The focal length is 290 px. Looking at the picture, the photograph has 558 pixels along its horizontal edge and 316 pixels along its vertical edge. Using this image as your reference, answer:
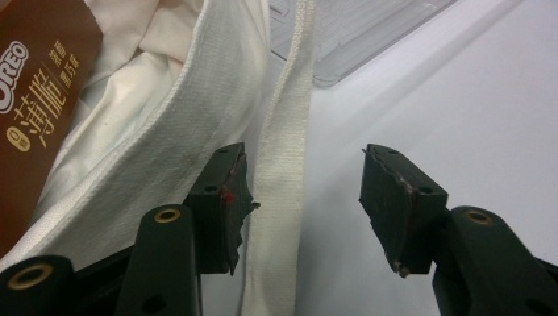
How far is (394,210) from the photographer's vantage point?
3.12 inches

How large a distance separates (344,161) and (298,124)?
0.150 ft

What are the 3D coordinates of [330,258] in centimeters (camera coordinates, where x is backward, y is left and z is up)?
(-12.9, -2.3, -4.5)

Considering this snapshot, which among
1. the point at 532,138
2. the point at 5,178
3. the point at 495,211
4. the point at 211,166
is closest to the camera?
the point at 211,166

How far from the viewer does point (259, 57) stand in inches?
4.87

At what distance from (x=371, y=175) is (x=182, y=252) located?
63 mm

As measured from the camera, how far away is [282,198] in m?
0.132

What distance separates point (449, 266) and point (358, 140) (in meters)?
0.107

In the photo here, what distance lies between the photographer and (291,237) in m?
0.129

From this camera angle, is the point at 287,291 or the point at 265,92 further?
the point at 265,92

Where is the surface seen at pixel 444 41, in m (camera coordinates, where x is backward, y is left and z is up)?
(-0.215, -0.125, 0.088)

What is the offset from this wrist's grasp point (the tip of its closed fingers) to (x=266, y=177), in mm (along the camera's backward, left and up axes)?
(-17, 15, -1)

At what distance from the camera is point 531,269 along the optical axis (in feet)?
0.173

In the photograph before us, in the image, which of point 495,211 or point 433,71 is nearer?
point 495,211

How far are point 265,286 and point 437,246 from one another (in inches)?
2.97

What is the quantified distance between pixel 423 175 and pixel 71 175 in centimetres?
16.8

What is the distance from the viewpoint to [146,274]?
54 millimetres

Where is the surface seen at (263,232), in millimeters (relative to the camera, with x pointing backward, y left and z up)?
(-131, 7, -34)

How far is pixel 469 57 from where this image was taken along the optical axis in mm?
202

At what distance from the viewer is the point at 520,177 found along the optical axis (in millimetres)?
145

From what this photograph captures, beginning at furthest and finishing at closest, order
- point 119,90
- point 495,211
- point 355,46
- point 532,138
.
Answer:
point 355,46, point 119,90, point 532,138, point 495,211

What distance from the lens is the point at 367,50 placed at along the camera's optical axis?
21.4cm

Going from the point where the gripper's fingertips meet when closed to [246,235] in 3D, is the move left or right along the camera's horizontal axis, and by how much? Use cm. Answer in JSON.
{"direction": "left", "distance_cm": 2.5}

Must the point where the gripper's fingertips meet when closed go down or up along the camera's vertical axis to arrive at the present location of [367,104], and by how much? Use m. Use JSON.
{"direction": "up", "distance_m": 0.042}

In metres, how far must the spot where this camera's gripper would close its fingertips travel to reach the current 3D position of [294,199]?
0.022

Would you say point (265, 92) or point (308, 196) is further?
point (265, 92)
